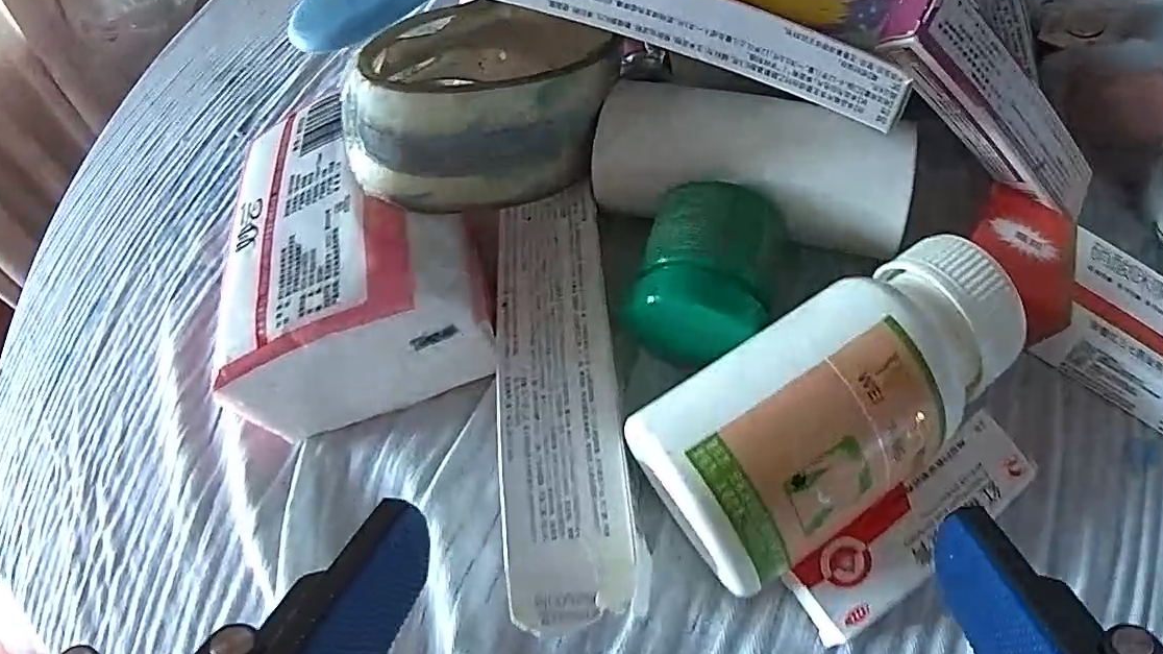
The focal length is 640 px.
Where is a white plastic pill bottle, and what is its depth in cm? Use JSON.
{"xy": [768, 452], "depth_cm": 12.7}
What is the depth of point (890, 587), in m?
0.148
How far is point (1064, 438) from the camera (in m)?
0.163
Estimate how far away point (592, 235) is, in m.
0.192
